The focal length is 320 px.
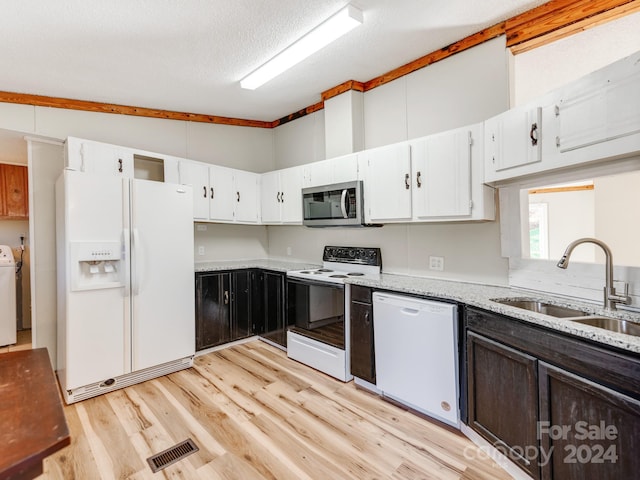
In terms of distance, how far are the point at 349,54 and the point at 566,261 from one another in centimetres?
228

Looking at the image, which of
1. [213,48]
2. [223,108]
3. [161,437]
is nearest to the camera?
[161,437]

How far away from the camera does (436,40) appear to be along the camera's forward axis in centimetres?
263

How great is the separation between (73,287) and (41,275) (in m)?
1.11

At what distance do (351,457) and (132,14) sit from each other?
3.16 m

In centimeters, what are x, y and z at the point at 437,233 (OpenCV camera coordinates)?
(105, -6, 286)

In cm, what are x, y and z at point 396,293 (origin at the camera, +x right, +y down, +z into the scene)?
(59, 41, 245)

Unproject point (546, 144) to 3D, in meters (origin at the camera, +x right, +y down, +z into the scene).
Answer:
(1.30, -0.55, 1.84)

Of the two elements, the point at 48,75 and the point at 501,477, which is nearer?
the point at 501,477

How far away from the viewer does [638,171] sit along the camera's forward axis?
172 centimetres

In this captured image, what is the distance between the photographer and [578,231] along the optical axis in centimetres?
221

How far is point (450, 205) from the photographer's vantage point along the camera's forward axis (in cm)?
243

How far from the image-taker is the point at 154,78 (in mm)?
3004

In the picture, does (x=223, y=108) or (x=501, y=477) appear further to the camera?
(x=223, y=108)

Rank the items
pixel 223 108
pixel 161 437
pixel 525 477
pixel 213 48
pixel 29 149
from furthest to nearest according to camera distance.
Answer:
pixel 223 108, pixel 29 149, pixel 213 48, pixel 161 437, pixel 525 477

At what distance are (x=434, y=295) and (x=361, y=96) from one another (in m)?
2.28

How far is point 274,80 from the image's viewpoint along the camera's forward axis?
3.23m

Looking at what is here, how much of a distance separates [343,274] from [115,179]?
2.20m

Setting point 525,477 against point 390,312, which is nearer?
point 525,477

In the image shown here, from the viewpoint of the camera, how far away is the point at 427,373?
223cm

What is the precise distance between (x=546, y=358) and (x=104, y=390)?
320 cm

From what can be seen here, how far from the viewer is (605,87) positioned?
155 centimetres

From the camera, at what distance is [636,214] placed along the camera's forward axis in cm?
181
